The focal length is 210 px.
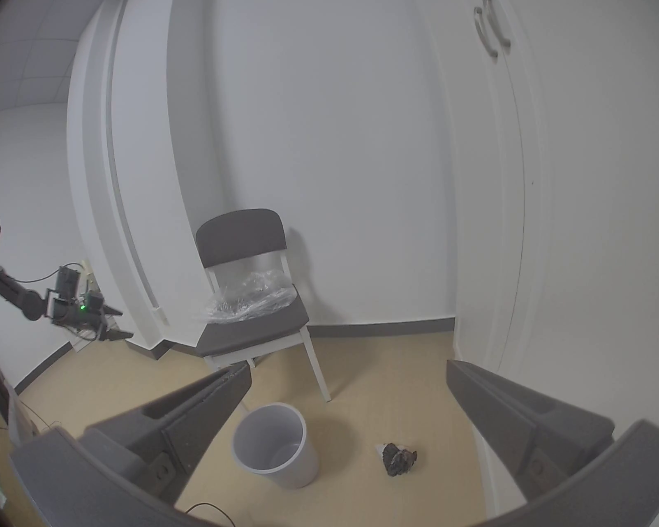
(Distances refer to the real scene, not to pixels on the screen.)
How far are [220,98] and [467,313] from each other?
146.4cm

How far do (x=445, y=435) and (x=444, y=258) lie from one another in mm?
728

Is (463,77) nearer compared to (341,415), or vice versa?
(463,77)

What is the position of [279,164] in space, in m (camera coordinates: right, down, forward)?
(-0.237, -0.459, 0.931)

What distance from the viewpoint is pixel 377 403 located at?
75.0 cm

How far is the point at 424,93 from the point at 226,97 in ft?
3.101

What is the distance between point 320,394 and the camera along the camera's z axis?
85.1 centimetres

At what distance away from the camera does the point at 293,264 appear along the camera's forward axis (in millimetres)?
1106

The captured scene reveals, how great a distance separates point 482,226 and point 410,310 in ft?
2.269

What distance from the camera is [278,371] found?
1.029 m

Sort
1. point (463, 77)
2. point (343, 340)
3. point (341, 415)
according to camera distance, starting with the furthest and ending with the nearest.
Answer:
point (343, 340) > point (341, 415) > point (463, 77)

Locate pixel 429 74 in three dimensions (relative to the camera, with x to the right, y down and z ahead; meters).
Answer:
(0.392, -0.772, 0.624)

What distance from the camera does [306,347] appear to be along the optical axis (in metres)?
0.711

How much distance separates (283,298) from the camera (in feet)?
2.401

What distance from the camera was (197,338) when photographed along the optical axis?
44.98 inches

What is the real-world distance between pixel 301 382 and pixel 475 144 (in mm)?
1115

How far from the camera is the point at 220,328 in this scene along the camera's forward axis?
69.7 centimetres

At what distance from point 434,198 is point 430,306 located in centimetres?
53.4

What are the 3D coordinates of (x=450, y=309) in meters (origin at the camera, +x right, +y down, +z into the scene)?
(0.619, 0.241, 0.979)

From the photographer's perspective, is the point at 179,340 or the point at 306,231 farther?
the point at 179,340

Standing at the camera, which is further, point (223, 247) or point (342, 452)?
point (223, 247)

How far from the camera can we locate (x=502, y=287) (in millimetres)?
356

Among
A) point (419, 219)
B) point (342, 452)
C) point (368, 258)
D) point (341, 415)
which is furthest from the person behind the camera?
point (368, 258)
